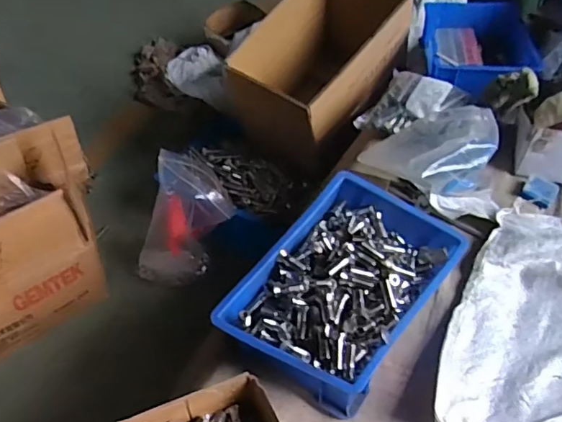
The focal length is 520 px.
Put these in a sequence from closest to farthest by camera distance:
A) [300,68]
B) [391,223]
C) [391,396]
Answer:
[391,396] → [391,223] → [300,68]

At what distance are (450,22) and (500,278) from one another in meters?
0.661

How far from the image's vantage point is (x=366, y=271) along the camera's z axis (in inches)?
21.88

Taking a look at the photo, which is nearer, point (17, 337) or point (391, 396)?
point (391, 396)

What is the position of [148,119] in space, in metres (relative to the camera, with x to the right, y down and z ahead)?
(-0.381, -0.254, 1.515)

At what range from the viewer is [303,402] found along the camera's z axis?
533mm

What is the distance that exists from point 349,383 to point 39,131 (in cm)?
86.3

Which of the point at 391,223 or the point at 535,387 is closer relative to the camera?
the point at 535,387

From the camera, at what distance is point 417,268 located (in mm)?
598

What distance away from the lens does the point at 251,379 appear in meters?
0.464

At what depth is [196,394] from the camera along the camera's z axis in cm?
45.8

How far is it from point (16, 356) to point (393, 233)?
72.5cm

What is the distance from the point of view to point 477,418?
50.8cm

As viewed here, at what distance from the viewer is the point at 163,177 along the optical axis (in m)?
0.963

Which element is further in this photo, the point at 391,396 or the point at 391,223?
the point at 391,223

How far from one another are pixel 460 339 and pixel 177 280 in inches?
24.97

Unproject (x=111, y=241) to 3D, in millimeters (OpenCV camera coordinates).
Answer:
(-356, 69, 1079)

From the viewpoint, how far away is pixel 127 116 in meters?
1.550

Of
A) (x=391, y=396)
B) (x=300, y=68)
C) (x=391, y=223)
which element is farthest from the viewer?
(x=300, y=68)

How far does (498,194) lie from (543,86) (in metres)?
0.192

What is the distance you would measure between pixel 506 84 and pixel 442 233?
329 millimetres

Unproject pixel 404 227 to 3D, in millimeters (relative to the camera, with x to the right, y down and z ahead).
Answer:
(150, 23, 636)

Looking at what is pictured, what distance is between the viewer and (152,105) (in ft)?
5.036
